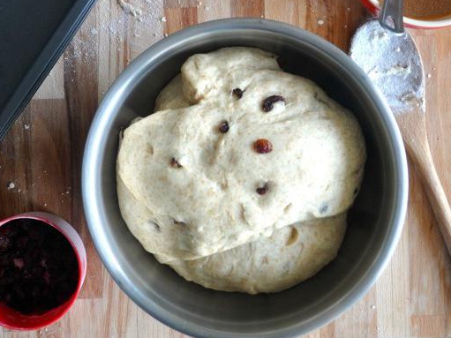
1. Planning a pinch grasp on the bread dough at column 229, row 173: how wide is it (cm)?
17.5
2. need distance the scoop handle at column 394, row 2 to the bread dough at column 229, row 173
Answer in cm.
19.1
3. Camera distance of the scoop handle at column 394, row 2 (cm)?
67.2
